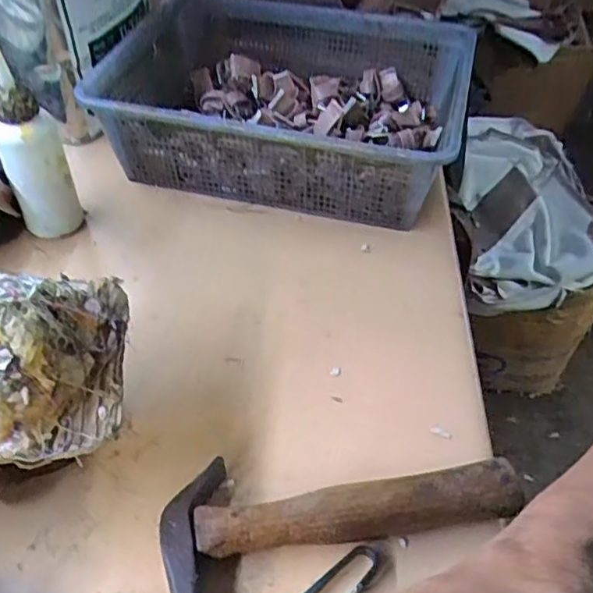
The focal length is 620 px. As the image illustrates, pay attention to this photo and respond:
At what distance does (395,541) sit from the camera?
0.341m

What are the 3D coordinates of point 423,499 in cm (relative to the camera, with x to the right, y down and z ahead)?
(7.0, 11.2, 33.3)

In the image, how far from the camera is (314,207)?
0.531 m

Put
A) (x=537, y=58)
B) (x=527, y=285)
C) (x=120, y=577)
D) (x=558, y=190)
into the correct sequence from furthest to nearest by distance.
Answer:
(x=537, y=58) > (x=558, y=190) > (x=527, y=285) > (x=120, y=577)

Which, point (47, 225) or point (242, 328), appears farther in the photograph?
point (47, 225)

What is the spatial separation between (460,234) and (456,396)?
1.110 feet

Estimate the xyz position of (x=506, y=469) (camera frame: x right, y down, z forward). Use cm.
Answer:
(11.9, 9.8, 34.2)

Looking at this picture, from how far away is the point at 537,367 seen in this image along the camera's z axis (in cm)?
124.3

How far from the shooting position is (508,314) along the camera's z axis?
1042mm

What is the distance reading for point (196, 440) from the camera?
0.386m

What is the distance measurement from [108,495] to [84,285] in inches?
4.93

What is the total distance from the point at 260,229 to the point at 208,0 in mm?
264

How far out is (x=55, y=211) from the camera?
0.493 metres

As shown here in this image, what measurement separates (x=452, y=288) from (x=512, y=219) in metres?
0.712

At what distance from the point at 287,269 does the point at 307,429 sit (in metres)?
0.145

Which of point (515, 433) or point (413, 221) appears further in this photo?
point (515, 433)

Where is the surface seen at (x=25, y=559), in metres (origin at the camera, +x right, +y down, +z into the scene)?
(-0.149, 0.144, 0.332)

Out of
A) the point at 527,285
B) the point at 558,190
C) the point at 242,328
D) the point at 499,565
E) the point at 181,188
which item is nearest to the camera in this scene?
the point at 499,565

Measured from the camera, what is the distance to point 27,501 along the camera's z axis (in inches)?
13.99

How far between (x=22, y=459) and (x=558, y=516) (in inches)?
9.46

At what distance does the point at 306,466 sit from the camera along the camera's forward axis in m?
0.378

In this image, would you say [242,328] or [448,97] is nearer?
[242,328]

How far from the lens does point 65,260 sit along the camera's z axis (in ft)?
1.644
